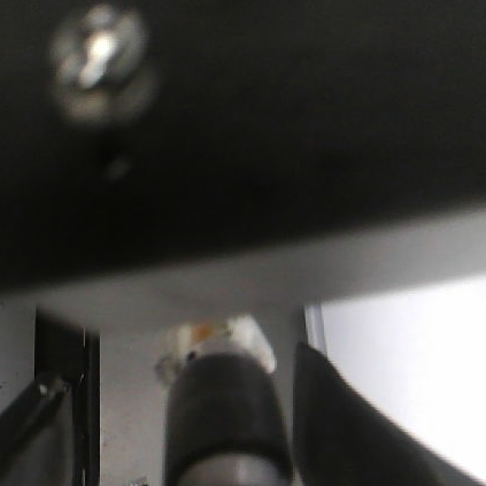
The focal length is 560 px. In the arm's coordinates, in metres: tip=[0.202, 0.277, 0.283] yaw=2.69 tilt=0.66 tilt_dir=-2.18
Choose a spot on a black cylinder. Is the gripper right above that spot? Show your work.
Black cylinder: at (225, 441)
Going straight down, the gripper lands at: (189, 411)
Error right in the picture: about 0.003 m
Error up in the picture: about -0.005 m
Picture right, in the arm's axes = (cos(yaw), sin(yaw)) = (cos(2.69), sin(2.69)) = (-0.900, 0.436)
Picture up, in the arm's axes = (-sin(yaw), cos(yaw)) = (-0.436, -0.900)
Move = error right * picture right + error up * picture up = 0.003 * (-0.900, 0.436) + (-0.005) * (-0.436, -0.900) = (-0.001, 0.006) m
New position = tip + move = (0.202, 0.277) + (-0.001, 0.006) = (0.201, 0.283) m
Length of the move = sqrt((-0.001)^2 + 0.006^2) = 0.006 m
Lined up (within 0.02 m)? 0.006 < 0.02, so yes
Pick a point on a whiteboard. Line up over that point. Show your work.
Whiteboard: at (431, 371)
Going straight down, the gripper lands at: (189, 411)
Error right in the picture: about 0.195 m
Error up in the picture: about 0.030 m
Picture right, in the arm's axes = (cos(yaw), sin(yaw)) = (cos(2.69), sin(2.69)) = (-0.900, 0.436)
Picture up, in the arm's axes = (-sin(yaw), cos(yaw)) = (-0.436, -0.900)
Move = error right * picture right + error up * picture up = 0.195 * (-0.900, 0.436) + 0.030 * (-0.436, -0.900) = (-0.189, 0.058) m
New position = tip + move = (0.202, 0.277) + (-0.189, 0.058) = (0.013, 0.335) m
Length of the move = sqrt((-0.189)^2 + 0.058^2) = 0.198 m
Lined up already (within 0.02 m)? 0.198 >= 0.02, so no
